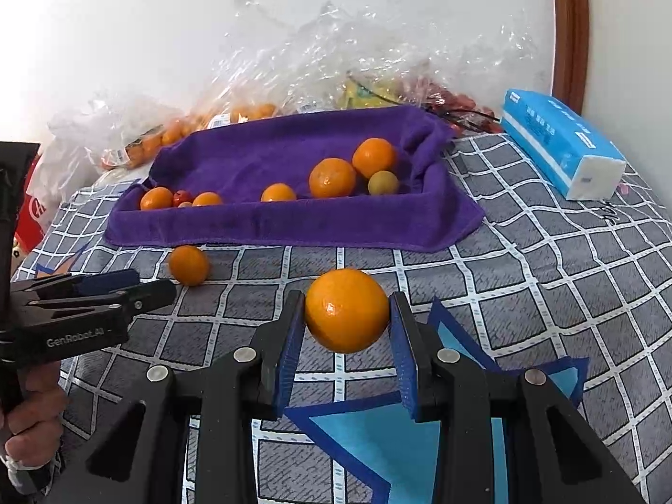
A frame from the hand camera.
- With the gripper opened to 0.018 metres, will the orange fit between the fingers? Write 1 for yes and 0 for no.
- 0
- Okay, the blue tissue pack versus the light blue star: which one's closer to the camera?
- The light blue star.
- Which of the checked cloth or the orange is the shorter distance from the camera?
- The orange.
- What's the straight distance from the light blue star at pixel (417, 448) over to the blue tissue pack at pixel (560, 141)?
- Around 0.282 metres.
